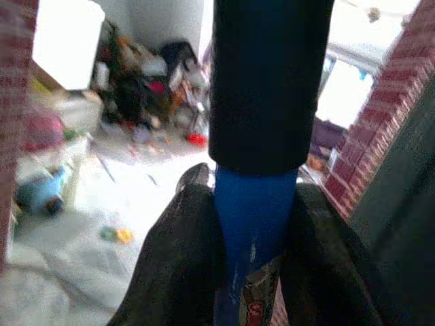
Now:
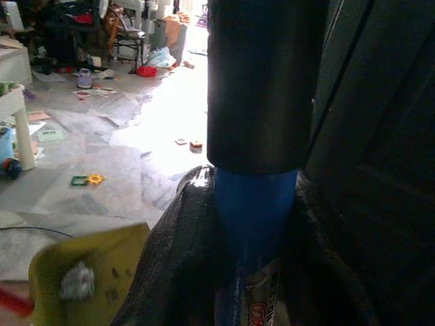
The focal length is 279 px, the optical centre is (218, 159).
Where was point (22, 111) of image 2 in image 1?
[80, 155]
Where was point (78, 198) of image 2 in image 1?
[102, 252]
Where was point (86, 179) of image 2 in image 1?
[115, 233]
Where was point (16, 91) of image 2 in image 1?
[83, 138]
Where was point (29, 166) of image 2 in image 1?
[69, 206]
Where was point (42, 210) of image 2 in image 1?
[65, 256]
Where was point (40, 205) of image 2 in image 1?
[65, 250]
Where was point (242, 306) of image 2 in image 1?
on the gripper
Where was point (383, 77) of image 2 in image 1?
out of view
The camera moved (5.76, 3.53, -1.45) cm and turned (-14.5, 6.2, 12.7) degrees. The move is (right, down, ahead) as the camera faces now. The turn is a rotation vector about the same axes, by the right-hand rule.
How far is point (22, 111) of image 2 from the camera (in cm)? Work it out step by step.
Same point in image 1: (80, 155)
Lens distortion: small
Without the rotation = (80, 155) rotated by (14.5, -6.2, -12.7) degrees = (31, 118)
Parallax in x = 31 - 22 = 9 px, too small to triangulate
Depth by eye ≈ 122.0 cm
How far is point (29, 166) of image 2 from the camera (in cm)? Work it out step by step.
Same point in image 1: (69, 206)
Lens distortion: small
Without the rotation = (69, 206) rotated by (14.5, -6.2, -12.7) degrees = (39, 172)
Parallax in x = 39 - 29 = 10 px
Pixels from centre = 39 - 218 = -179 px
Depth = (focal length × move right - pixels from centre × move ahead) / parallax = (279 × 5.76 - (-179) × (-1.45)) / 10 = (1607.04 - 259.55) / 10 = 1347.49 / 10 = 134.7 cm
